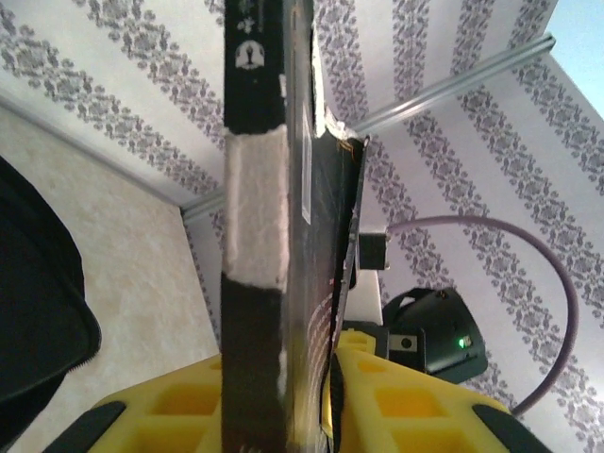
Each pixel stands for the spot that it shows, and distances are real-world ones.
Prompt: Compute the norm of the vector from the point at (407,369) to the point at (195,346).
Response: ~68.5cm.

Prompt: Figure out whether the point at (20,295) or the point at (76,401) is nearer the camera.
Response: The point at (20,295).

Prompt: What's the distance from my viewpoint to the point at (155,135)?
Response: ~69.0cm.

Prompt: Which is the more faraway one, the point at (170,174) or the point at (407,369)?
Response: The point at (170,174).

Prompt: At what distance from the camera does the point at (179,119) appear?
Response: ~67.8cm.

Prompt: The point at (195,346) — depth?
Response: ~70.0cm.

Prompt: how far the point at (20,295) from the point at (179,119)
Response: ~45.5cm.

